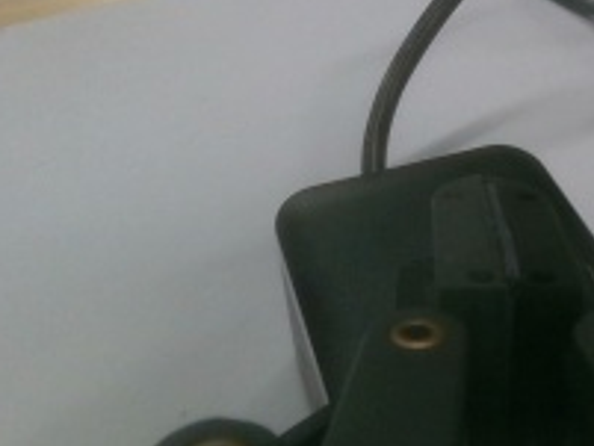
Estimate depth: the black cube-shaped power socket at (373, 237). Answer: Approx. 4.3 inches
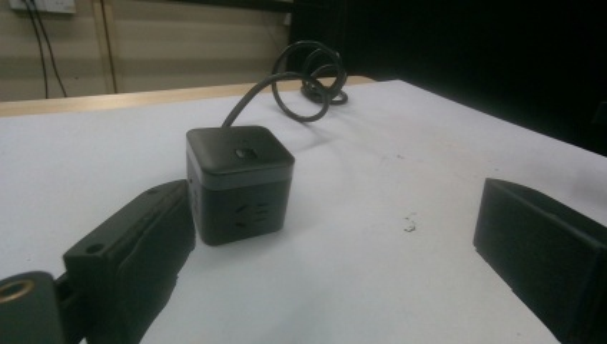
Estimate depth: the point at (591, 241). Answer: Approx. 2.4 inches
